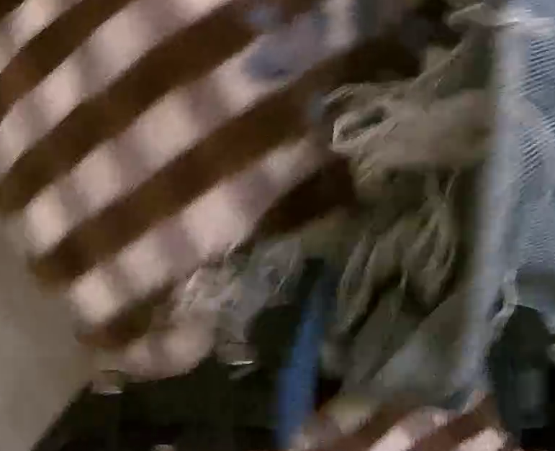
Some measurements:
Estimate the camera's range to the point at (482, 297). Give it in meters. Round it. Reply in plain English.
About 0.09 m from the camera.
Compute the depth of the point at (422, 153) in camera coordinates. Give it in meters. Round it. Reply in plain English.
I'd estimate 0.11 m.
how far the point at (434, 178) from the point at (482, 297)
Give it in meters. Round it. Reply in plain English.
Roughly 0.03 m.
How far are the point at (383, 287) and the point at (422, 153) from each other in meters? Round it. Reply in plain English.
approx 0.04 m
